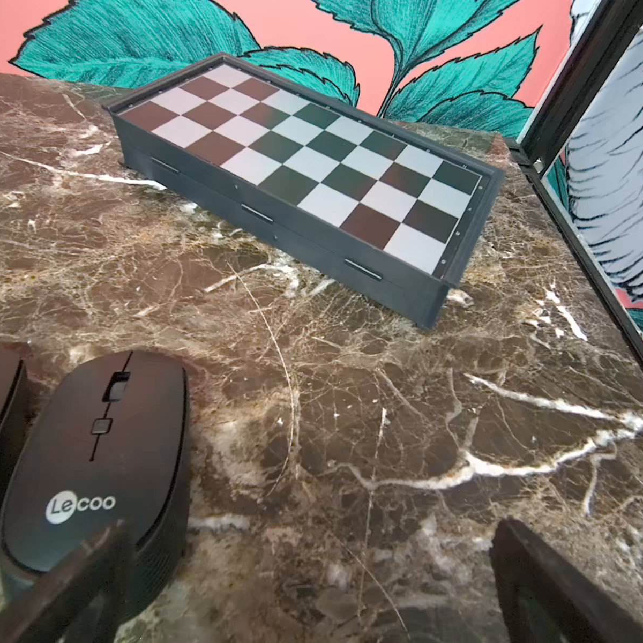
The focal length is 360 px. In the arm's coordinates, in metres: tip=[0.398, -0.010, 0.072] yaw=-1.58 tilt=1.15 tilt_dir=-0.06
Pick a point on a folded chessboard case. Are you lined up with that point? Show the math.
Folded chessboard case: at (302, 161)
Going straight down, the gripper lands at: (294, 571)
Offset right in the picture: about -0.006 m (measured in the arm's xy plane; from this camera angle, the point appears right of the landing spot)
Offset up in the picture: about 0.206 m
Picture right, in the arm's axes = (cos(yaw), sin(yaw)) = (cos(-1.58), sin(-1.58)) = (-0.009, -1.000)
Picture up, in the arm's axes = (-sin(yaw), cos(yaw)) = (1.000, -0.009)
Move = offset right * picture right + offset up * picture up = -0.006 * (-0.009, -1.000) + 0.206 * (1.000, -0.009) = (0.206, 0.004) m
New position = tip + move = (0.398, -0.010) + (0.206, 0.004) = (0.604, -0.006) m
Length of the move = sqrt(0.206^2 + 0.004^2) = 0.206 m
Lined up (within 0.02 m)? 0.206 >= 0.02, so no
